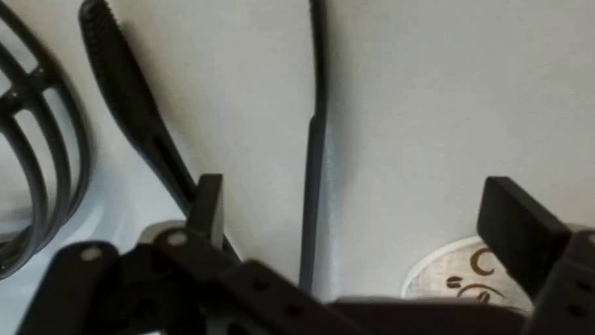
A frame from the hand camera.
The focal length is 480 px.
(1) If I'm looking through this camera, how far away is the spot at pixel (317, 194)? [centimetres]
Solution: about 20.6 centimetres
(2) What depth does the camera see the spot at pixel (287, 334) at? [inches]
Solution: about 3.2 inches
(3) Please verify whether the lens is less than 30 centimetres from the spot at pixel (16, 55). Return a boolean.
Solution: true
